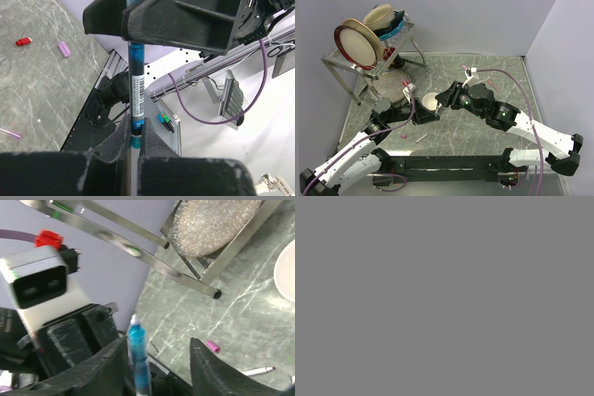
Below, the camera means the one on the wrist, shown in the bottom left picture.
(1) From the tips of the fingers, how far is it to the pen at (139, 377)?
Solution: Approx. 0.9 in.
